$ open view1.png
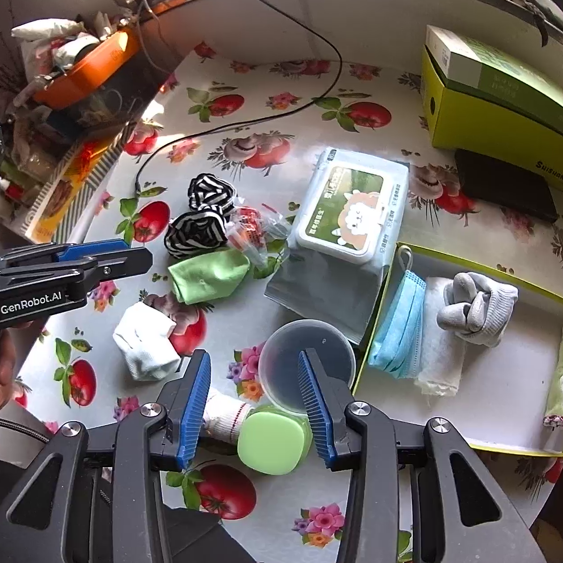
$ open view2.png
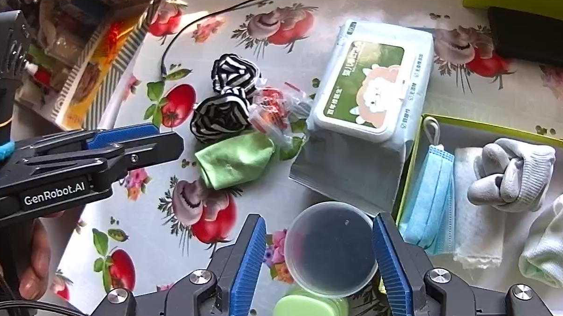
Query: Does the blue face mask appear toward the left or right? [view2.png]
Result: right
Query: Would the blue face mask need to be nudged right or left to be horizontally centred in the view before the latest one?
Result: left
